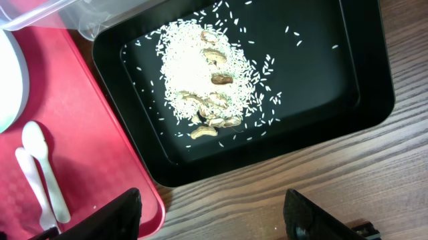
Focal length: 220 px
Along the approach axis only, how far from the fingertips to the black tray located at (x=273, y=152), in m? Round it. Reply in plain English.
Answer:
In the gripper's forward direction, the gap from the tips to the black tray located at (x=273, y=152) measures 0.14 m.
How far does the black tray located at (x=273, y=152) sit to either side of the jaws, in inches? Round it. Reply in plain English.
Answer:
For the fingers to line up with the black tray located at (x=273, y=152), the hand should shift 3 in to the right.
